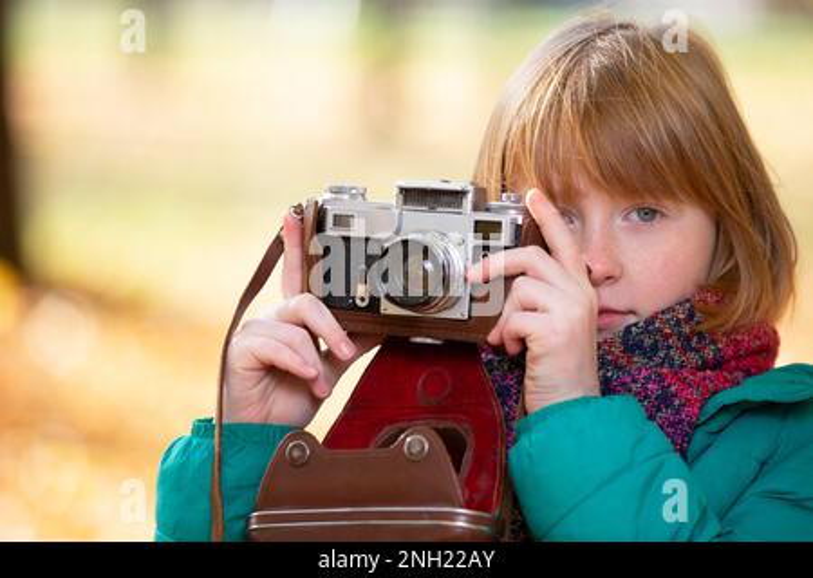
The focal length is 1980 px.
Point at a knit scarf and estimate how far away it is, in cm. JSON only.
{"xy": [658, 365], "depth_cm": 129.3}
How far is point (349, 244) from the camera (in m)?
1.247
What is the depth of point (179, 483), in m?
1.281
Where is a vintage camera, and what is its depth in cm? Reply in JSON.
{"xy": [411, 257], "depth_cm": 121.8}
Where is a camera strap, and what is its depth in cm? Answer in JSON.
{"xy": [235, 324], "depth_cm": 127.0}
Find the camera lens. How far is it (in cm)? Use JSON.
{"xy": [423, 273], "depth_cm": 121.8}
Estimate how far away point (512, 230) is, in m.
1.234
